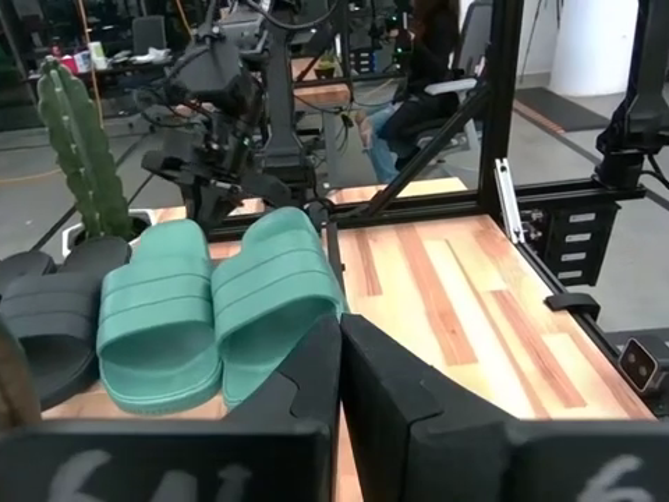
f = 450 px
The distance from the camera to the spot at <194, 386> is 31.1cm.
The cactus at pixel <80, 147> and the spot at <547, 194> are 80.4cm apart.
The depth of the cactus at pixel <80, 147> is 54.7cm.
